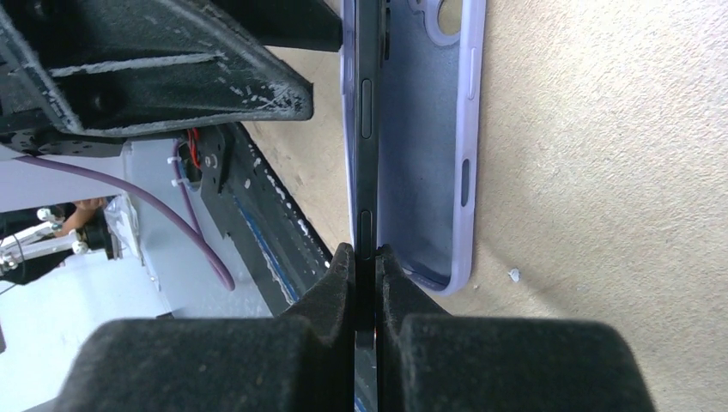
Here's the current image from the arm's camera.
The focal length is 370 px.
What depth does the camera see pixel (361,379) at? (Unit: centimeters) 24.5 cm
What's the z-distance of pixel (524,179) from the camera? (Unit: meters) 0.139 m
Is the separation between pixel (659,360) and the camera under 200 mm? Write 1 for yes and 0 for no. 1
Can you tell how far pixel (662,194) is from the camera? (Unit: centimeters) 10.8 cm
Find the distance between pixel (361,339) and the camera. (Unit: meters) 0.116 m
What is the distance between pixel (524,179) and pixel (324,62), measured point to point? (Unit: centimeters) 13.5 cm
